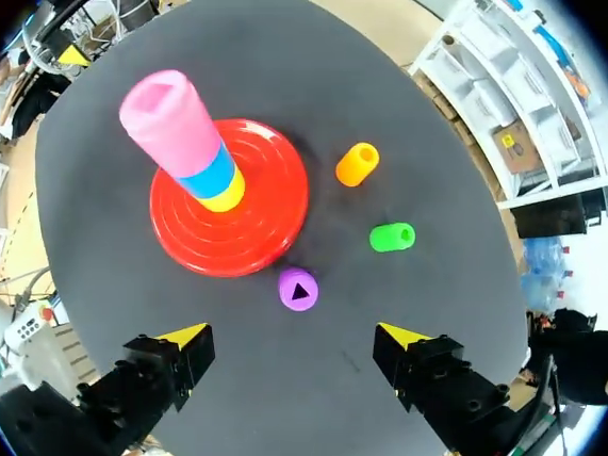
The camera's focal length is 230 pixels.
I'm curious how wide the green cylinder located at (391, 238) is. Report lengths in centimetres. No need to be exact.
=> 3
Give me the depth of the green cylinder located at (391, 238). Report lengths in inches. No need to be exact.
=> 8
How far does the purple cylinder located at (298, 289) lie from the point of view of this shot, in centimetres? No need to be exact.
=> 18
